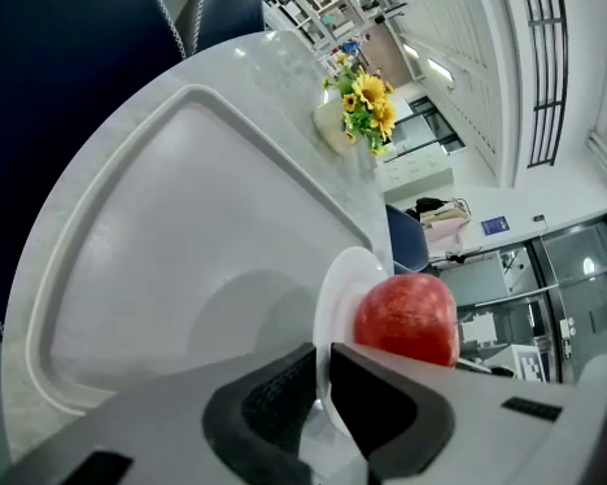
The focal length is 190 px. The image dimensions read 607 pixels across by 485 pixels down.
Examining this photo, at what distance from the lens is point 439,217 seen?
2.77 m

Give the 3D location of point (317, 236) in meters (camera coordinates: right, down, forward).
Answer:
(0.018, -0.008, 0.267)

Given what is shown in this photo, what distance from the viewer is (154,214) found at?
0.12 meters

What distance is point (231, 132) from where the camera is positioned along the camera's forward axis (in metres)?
0.19

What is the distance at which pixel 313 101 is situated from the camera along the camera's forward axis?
0.45m

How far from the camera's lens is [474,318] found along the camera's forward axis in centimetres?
241.3

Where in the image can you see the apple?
(406, 319)

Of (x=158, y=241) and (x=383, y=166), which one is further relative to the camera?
(x=383, y=166)

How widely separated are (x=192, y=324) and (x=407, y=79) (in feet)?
26.36

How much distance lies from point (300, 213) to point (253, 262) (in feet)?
0.33

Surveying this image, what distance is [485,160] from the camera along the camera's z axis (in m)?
2.94

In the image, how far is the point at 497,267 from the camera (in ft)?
7.93

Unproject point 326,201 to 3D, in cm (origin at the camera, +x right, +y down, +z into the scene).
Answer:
(3.4, -6.2, 29.2)

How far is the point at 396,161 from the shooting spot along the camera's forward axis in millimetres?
3884

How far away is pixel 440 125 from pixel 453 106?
24.44 inches

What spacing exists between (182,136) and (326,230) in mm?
212

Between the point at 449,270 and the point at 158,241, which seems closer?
the point at 158,241

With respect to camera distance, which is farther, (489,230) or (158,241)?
(489,230)
